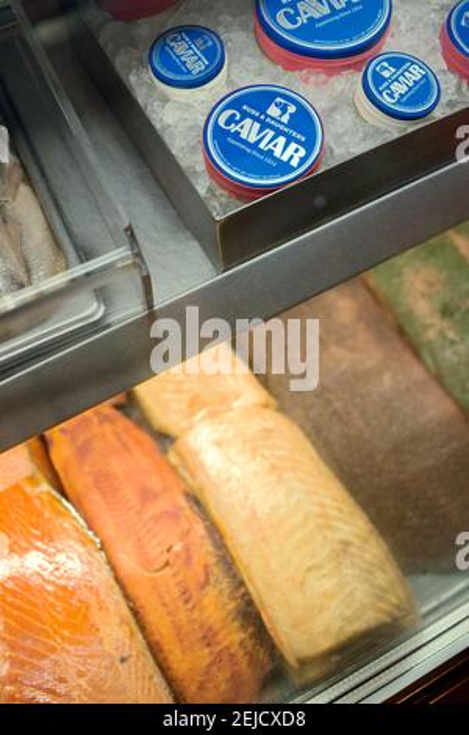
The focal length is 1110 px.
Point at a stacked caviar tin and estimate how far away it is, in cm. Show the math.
Location: (261, 141)
Opposite edges: (207, 164), (318, 116)
Span in the image = √((318 - 207)² + (164 - 116)²) = 121 px
Real span ≈ 8.5 cm
Distance from the camera = focal length × real span / span in the image = 1110 × 8.5 / 121 = 78.0 cm
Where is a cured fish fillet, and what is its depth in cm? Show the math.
Location: (163, 557)
Opposite edges: (82, 416), (247, 701)
Span in the image = √((247 - 82)² + (701 - 416)²) = 329 px
Real span ≈ 30.9 cm
Distance from the camera = focal length × real span / span in the image = 1110 × 30.9 / 329 = 104.3 cm
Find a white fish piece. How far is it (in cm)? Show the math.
Location: (293, 534)
Opposite edges: (208, 418), (365, 634)
Span in the image = √((365 - 208)² + (634 - 418)²) = 267 px
Real span ≈ 25.0 cm
Distance from the camera = focal length × real span / span in the image = 1110 × 25.0 / 267 = 103.9 cm
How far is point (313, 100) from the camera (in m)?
0.813
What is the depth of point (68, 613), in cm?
98.4
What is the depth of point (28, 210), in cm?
78.5
